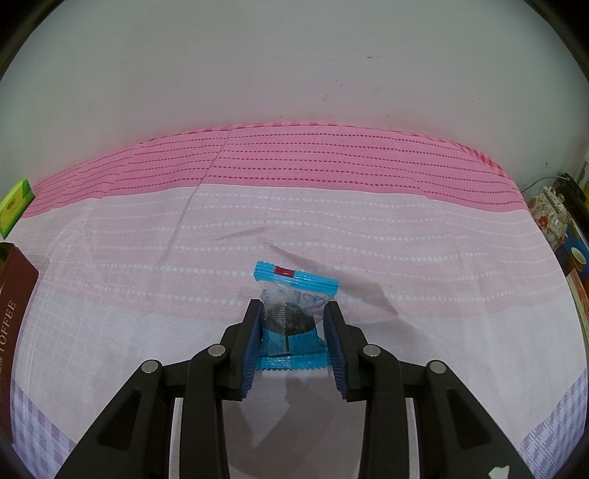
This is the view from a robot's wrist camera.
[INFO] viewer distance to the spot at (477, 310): 0.115 meters.
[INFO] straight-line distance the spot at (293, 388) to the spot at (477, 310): 0.134 meters.
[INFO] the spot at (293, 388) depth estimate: 0.097 meters.
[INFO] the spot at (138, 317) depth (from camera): 0.117 meters.
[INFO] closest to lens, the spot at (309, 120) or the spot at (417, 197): The spot at (417, 197).
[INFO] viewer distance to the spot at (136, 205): 0.187 meters.
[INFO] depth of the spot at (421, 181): 0.207 meters.
